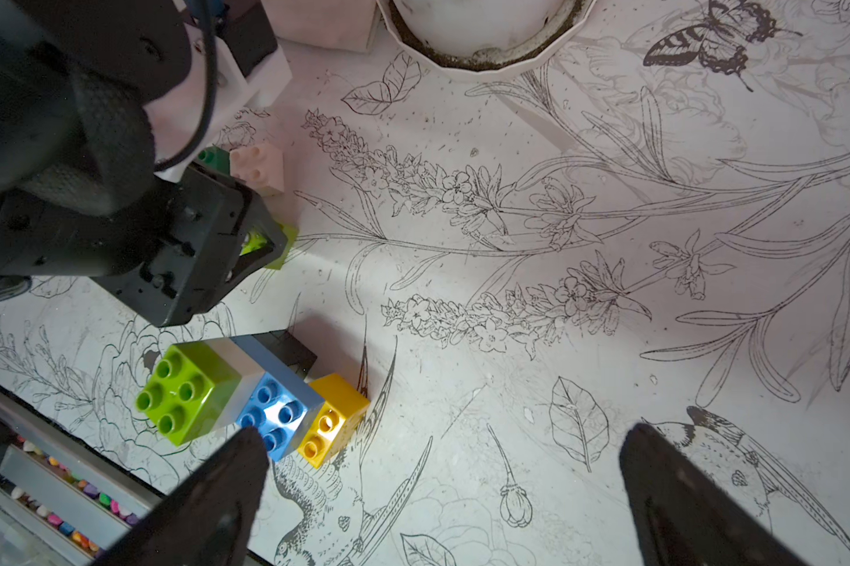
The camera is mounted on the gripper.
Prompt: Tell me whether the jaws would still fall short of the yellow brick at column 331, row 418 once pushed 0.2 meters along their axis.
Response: Nope.

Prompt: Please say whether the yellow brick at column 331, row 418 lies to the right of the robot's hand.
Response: Nope.

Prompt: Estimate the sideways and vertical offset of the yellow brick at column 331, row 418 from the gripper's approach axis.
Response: Left 0.064 meters; down 0.105 meters.

